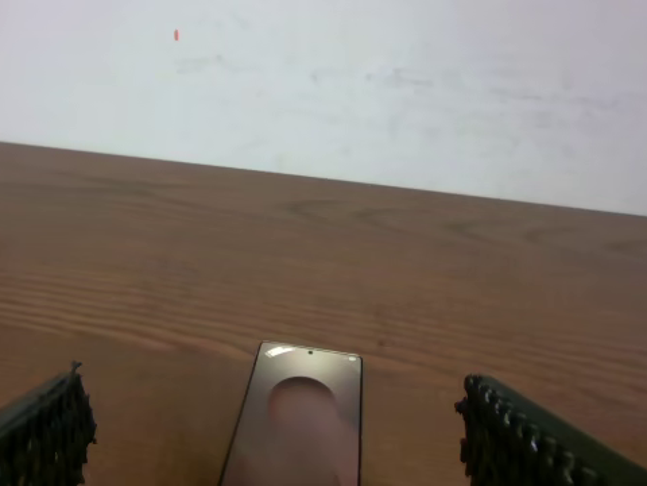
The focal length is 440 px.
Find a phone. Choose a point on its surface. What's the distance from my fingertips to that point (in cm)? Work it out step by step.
Where the fingertips would meet: at (281, 399), depth ≈ 9.5 cm
Phone: at (298, 432), depth ≈ 27.4 cm
Forward = object depth − fingertip depth = 27.4 − 9.5 = 17.9 cm
Right of the fingertips ≈ 0.9 cm
Down from the fingertips ≈ 8.5 cm
Straight-line distance = √(forward² + right² + down²) = √(17.9² + 0.9² + 8.5²) = 19.8 cm
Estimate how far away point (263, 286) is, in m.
0.396
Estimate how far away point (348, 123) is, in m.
0.572
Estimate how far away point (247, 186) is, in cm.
57.1
